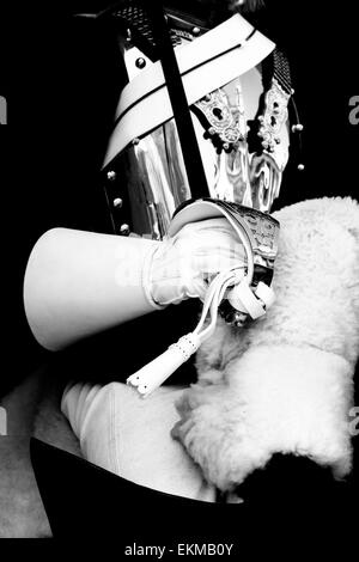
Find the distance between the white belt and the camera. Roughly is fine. 1.6m
